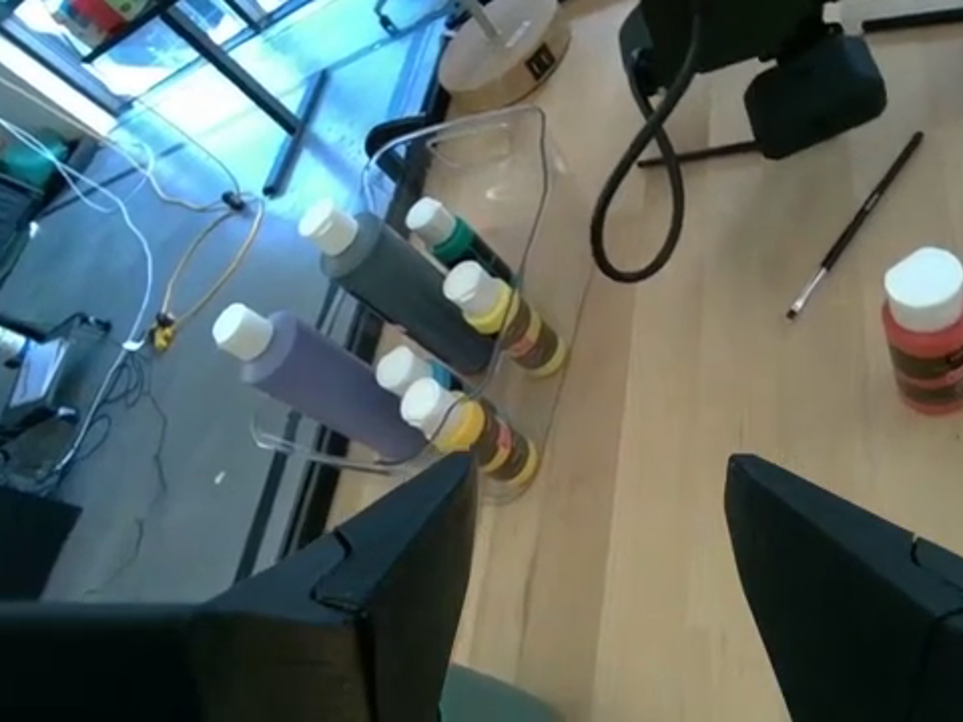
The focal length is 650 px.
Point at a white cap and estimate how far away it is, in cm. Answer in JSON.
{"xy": [927, 277], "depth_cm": 24.6}
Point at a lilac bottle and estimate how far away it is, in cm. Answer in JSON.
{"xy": [299, 368], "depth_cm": 38.5}
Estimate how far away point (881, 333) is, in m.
0.347
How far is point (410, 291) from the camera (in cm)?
40.7
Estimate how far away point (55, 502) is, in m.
2.315
